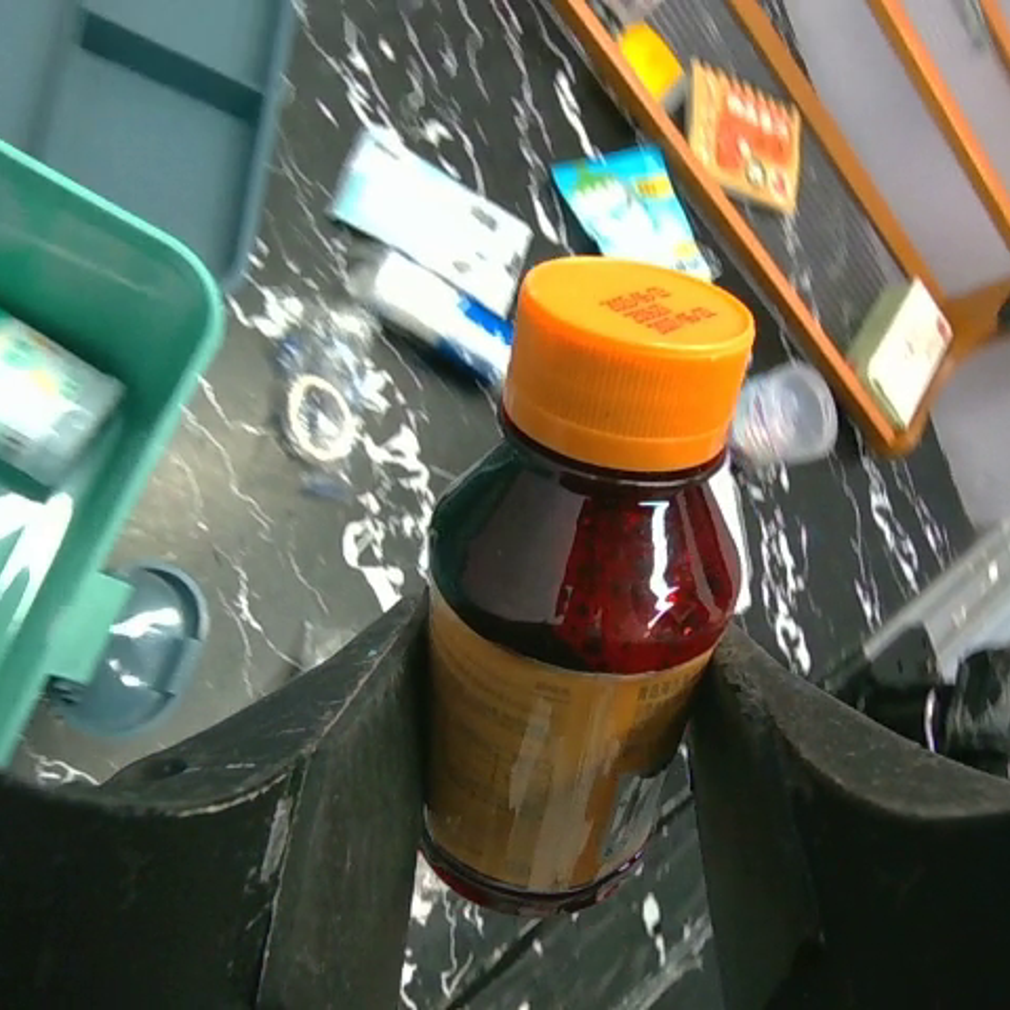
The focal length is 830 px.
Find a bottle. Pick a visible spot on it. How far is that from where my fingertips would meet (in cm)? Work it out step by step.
Where the fingertips would meet: pixel (559, 615), depth ~ 14.9 cm
Bottle: pixel (581, 548), depth ~ 9.7 cm
Ahead = object depth - fingertip depth = 9.7 - 14.9 = -5.2 cm
Right of the fingertips ~ 0.3 cm
Down from the fingertips ~ -1.5 cm
Total distance = sqrt(ahead**2 + right**2 + down**2) = sqrt((-5.2)**2 + 0.3**2 + (-1.5)**2) = 5.4 cm
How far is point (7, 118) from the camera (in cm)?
31.9
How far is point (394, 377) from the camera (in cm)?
40.6
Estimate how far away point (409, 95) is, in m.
0.44
